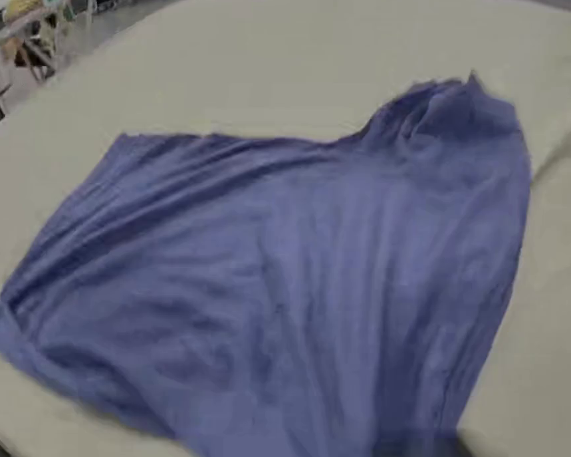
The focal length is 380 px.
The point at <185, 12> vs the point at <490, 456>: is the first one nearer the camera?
Nope
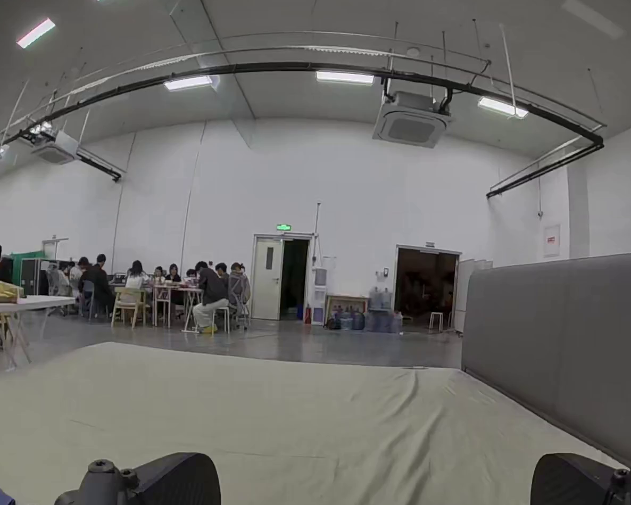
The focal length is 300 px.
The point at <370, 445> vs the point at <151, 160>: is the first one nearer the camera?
Yep
